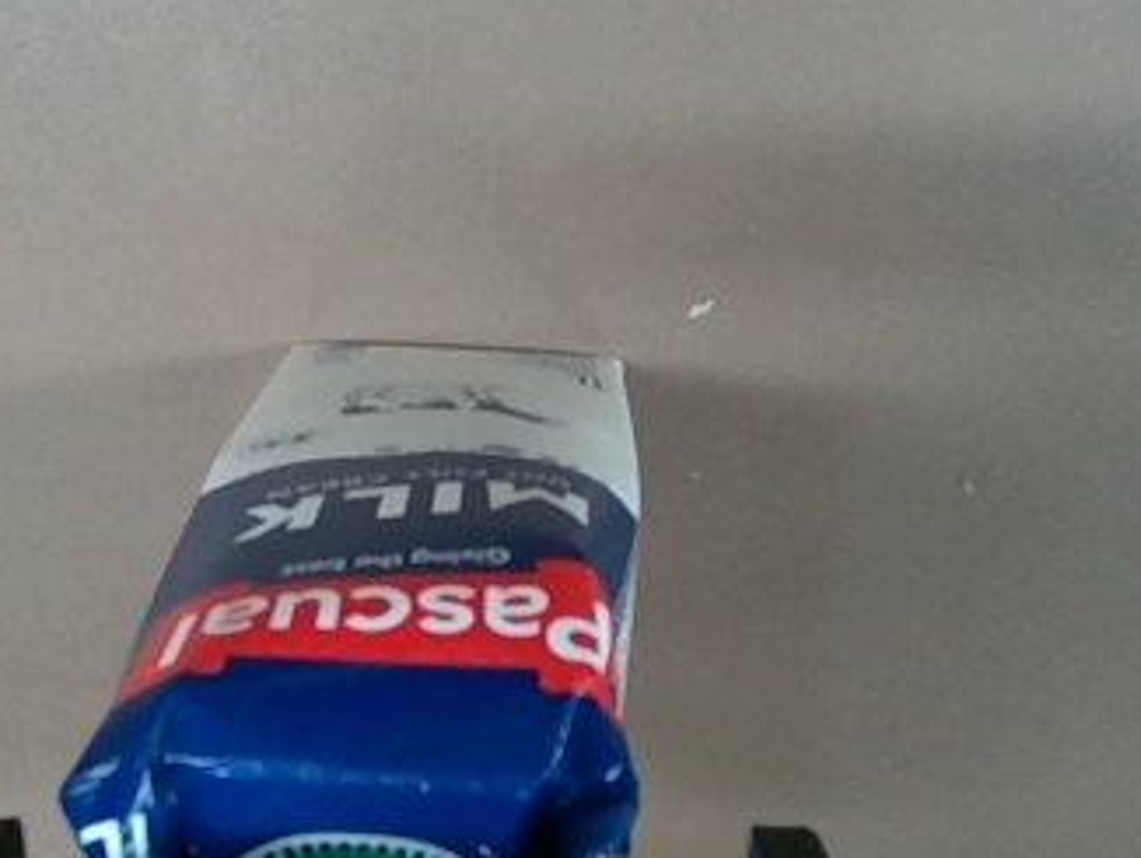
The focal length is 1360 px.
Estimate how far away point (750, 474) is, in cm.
31.6
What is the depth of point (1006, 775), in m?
0.335
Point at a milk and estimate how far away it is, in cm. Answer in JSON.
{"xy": [386, 667], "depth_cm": 14.0}
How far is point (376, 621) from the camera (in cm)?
14.7
